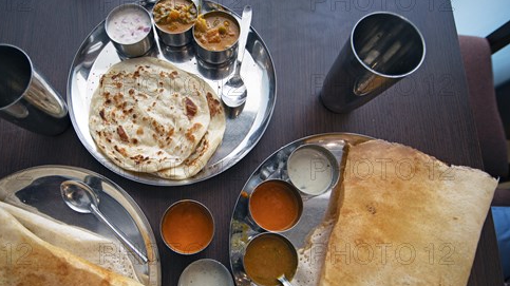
Checking: how far is the metal spoon at pixel (235, 80) from my camera right now? Tell me briefly.
Answer:
0.487 meters.
Longest side of the metal spoon at pixel (235, 80) — how long? Tell me briefly.
Answer:
Approximately 0.132 meters.
